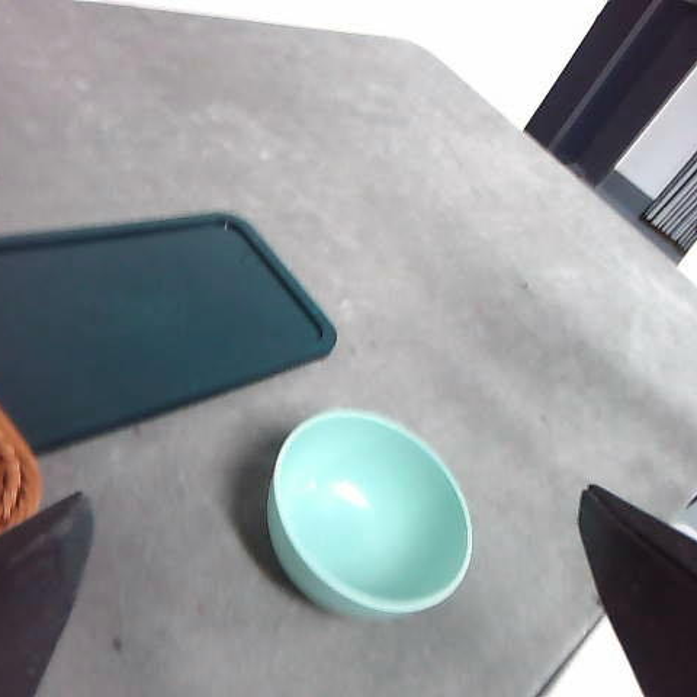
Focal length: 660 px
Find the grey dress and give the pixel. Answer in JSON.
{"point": null}

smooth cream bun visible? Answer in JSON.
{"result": false}

At which pixel can you see the mint-green bowl, and how far away, in inches? Answer in JSON.
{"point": [371, 511], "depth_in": 16.3}

